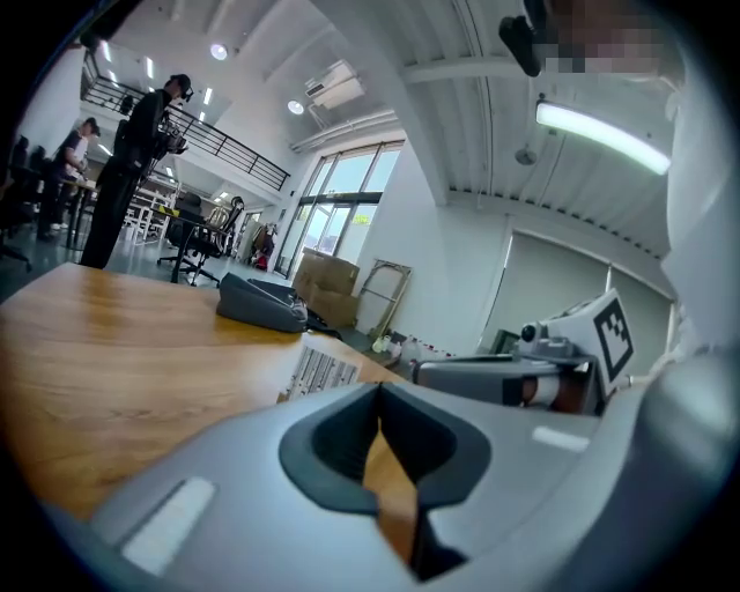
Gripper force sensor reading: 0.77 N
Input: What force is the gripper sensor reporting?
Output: 0.77 N
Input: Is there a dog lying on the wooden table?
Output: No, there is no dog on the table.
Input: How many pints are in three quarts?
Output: Six pints
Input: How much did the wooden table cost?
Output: Can't tell from the photo.
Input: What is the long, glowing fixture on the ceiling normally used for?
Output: It is used to light up the room.
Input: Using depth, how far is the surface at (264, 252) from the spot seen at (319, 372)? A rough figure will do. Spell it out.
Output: five hundred fifty-seven centimetres
